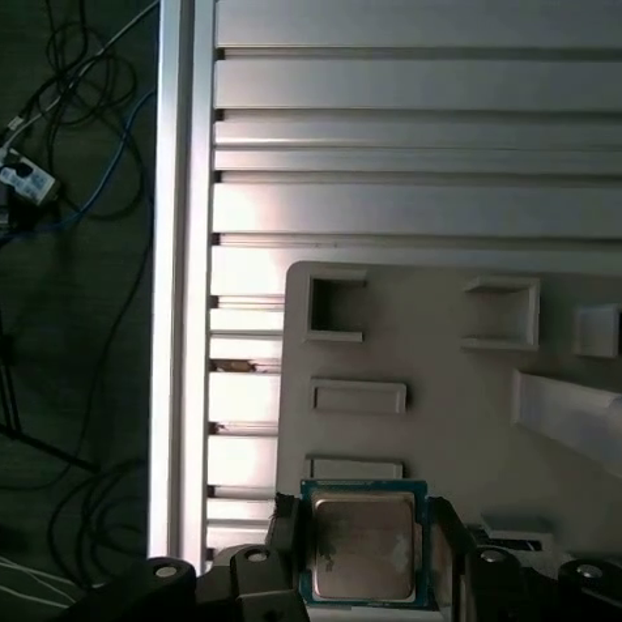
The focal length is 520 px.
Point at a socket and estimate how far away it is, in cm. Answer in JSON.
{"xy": [38, 186], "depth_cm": 116.1}
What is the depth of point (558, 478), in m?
0.311
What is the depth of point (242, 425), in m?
0.328
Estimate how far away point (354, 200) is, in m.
0.324
